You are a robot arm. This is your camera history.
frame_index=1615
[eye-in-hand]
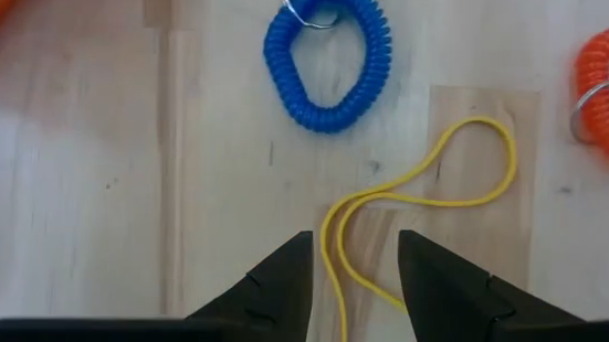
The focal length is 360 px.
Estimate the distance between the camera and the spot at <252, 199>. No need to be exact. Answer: 0.14 m
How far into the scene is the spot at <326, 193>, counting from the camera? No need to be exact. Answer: 0.14 m
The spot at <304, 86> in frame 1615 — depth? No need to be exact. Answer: 0.13 m
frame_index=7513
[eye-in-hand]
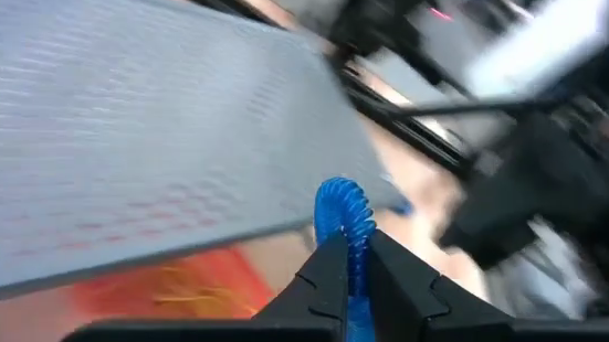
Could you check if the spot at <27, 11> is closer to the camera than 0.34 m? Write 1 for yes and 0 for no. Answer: 1
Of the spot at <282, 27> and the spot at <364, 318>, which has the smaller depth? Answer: The spot at <364, 318>
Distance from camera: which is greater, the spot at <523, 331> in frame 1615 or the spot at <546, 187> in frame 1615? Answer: The spot at <546, 187> in frame 1615
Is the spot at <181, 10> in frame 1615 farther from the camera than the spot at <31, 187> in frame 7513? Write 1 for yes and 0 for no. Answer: 0
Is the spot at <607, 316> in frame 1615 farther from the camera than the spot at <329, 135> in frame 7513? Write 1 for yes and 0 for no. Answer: 0
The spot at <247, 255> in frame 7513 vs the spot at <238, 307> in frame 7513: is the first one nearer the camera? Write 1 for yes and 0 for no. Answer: 0
